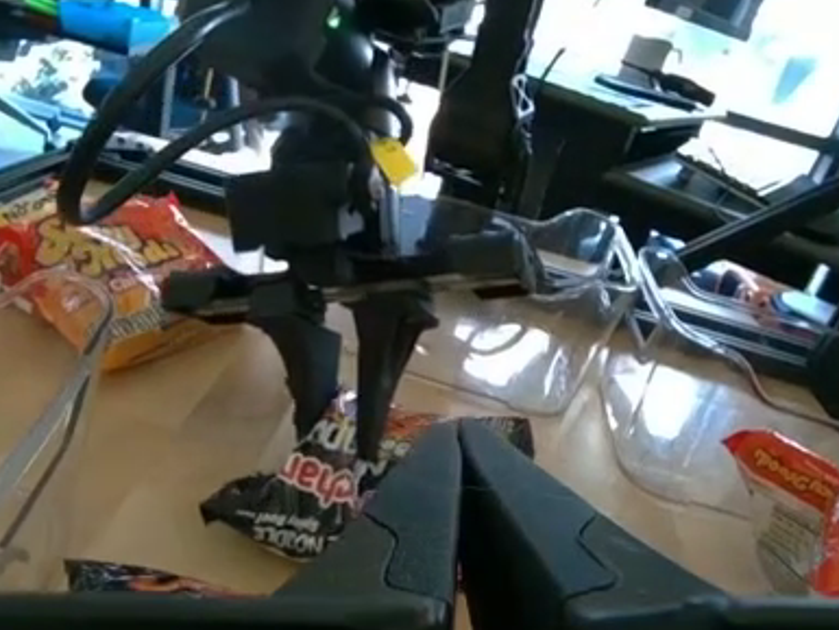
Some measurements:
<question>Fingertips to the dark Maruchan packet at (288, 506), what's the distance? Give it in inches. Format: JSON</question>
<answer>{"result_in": 8.2}</answer>
